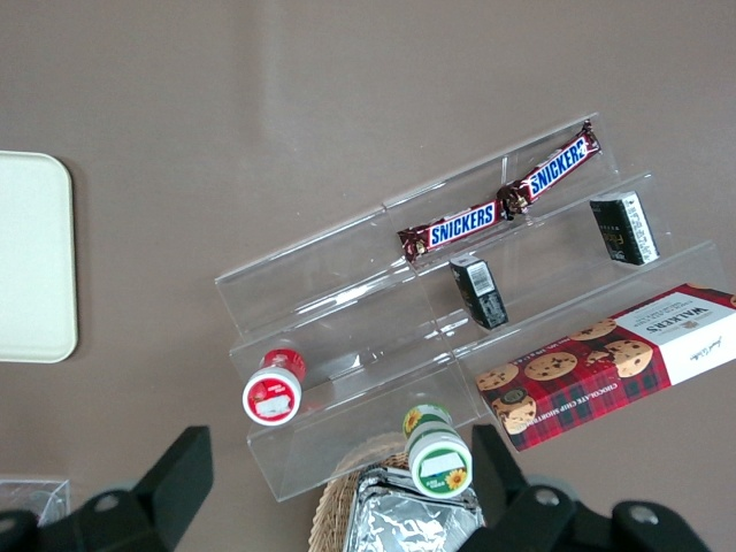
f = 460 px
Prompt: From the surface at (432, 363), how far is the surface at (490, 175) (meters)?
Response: 0.261

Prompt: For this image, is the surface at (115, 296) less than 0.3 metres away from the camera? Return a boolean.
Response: false

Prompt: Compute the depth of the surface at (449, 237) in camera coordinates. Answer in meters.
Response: 0.511

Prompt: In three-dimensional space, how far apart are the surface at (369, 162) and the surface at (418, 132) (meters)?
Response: 0.070

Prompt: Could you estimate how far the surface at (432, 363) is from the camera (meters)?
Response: 0.447

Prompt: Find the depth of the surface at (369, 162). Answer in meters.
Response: 0.563

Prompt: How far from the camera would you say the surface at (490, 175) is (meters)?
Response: 0.572

